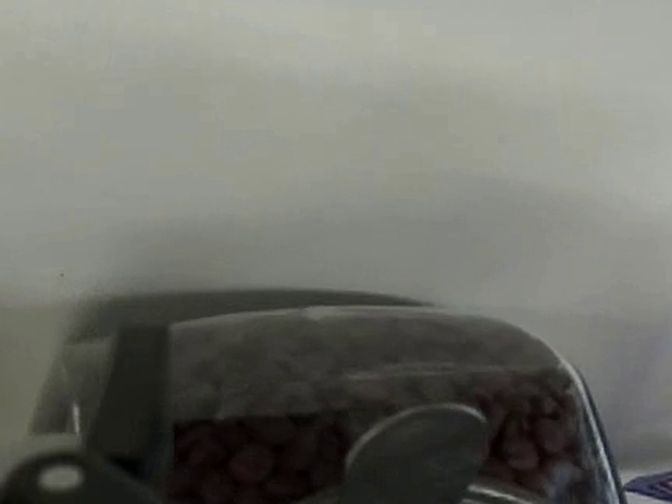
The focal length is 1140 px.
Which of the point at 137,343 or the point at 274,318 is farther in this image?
the point at 274,318

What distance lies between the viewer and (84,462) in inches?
4.59

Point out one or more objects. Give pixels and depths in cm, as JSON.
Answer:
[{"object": "metal scoop handle", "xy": [406, 489], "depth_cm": 22.5}]

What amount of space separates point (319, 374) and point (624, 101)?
0.122 metres

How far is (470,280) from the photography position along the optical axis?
0.353 metres

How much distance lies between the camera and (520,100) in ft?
1.031

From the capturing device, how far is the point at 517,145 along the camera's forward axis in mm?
324

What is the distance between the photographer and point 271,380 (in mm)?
266

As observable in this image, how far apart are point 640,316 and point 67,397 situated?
0.197 meters

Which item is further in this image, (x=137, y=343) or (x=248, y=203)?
(x=248, y=203)

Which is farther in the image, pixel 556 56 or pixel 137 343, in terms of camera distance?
pixel 556 56

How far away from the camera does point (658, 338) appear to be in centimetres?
39.2

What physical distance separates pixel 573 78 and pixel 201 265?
11.5 cm

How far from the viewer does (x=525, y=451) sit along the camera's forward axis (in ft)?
0.873

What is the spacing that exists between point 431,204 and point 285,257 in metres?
0.045

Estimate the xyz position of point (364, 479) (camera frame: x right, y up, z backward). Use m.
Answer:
(0.005, -0.044, -0.222)

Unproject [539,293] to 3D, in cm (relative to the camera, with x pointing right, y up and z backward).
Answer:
(6.3, -1.3, -36.4)

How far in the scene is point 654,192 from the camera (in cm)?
34.9
